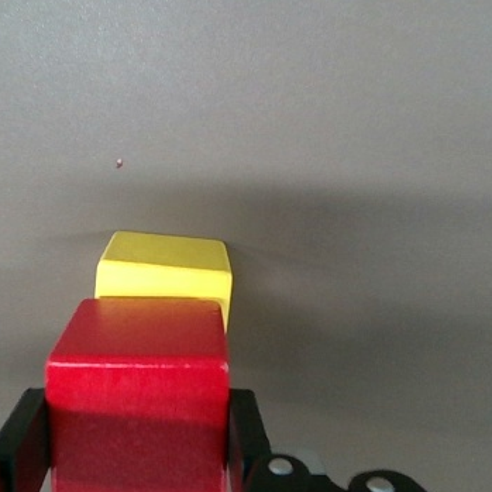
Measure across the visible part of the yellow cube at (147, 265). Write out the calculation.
Real size ~ 5.0 cm
Opposite edges: (101, 254), (231, 287)
Size in pixels = sqrt((231 - 101)**2 + (287 - 254)**2) = 134 px
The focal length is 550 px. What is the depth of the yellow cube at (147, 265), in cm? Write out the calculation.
Distance from the camera = focal length * real size / size in pixels = 550 * 5.0 / 134 = 20.5 cm
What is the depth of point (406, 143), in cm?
23.3
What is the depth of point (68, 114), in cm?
23.3
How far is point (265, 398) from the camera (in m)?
0.258
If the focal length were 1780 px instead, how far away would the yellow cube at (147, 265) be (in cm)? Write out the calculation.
Distance from the camera = focal length * real size / size in pixels = 1780 * 5.0 / 134 = 66.4 cm
